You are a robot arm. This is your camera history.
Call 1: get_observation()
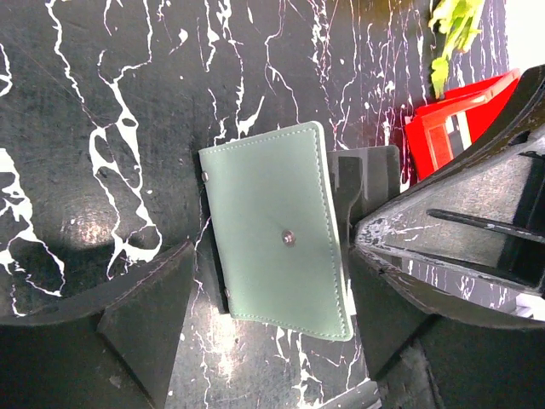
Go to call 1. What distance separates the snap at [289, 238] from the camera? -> 6.5 in
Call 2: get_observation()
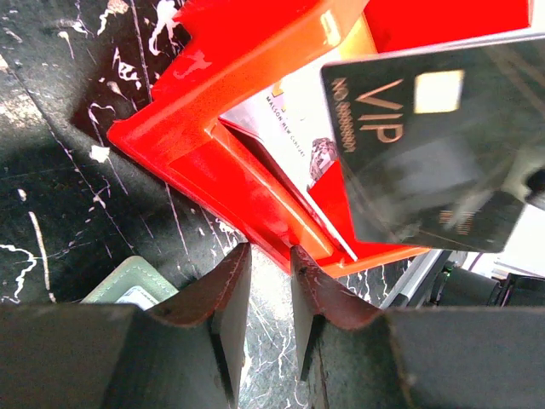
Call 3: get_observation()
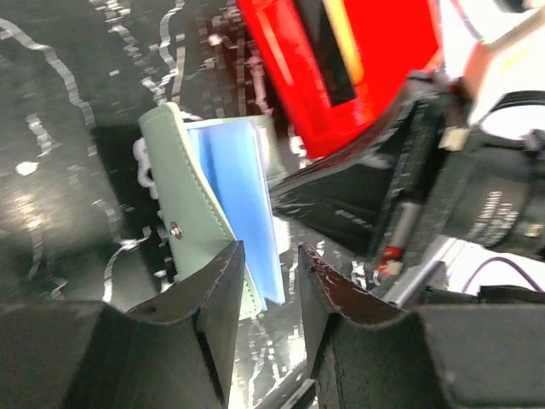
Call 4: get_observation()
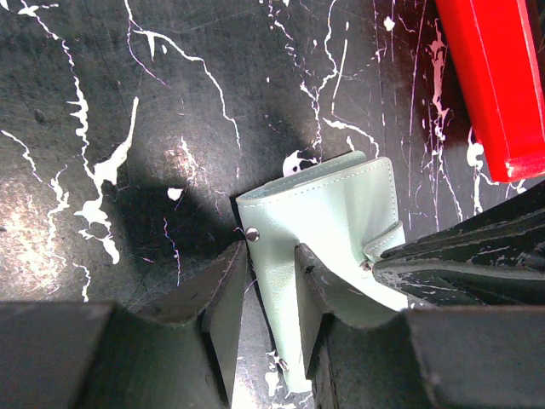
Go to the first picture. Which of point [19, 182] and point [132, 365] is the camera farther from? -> Point [19, 182]
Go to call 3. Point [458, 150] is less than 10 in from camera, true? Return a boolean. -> True
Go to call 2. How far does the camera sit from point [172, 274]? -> 5.9 in
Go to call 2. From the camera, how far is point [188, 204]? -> 5.8 in
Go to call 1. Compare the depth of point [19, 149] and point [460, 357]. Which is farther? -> Point [19, 149]
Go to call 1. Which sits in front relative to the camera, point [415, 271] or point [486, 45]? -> Point [415, 271]
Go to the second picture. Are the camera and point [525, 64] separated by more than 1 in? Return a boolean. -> True
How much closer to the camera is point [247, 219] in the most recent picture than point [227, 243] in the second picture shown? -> 1.0 in
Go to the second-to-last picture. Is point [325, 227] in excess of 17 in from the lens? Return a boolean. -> False
